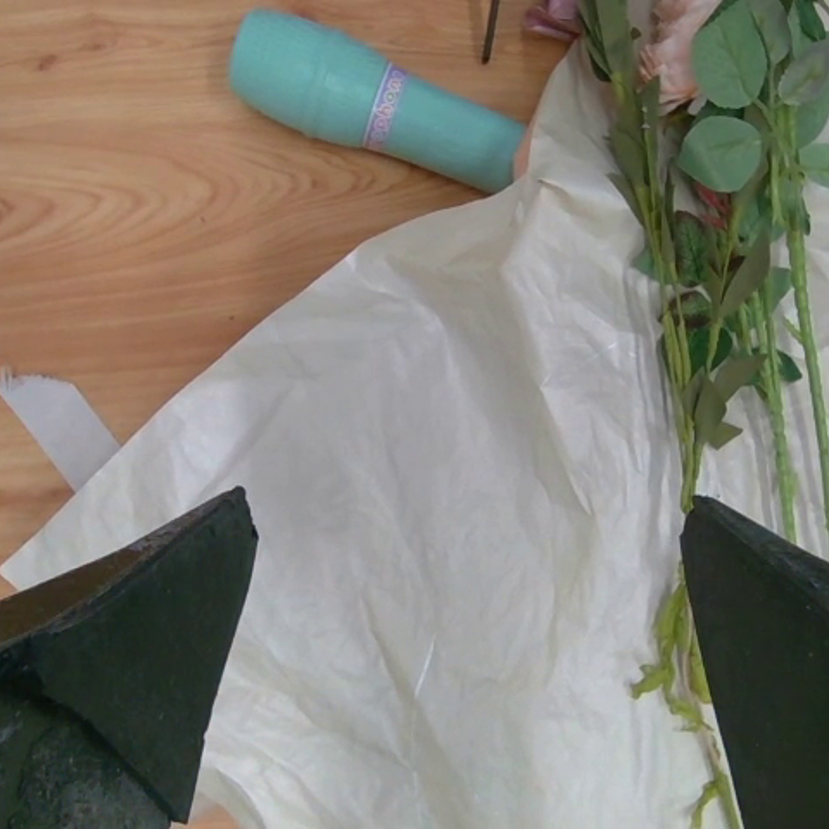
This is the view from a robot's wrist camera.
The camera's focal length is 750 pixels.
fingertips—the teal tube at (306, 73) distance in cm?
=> 23.2 cm
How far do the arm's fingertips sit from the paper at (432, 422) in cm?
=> 14.6 cm
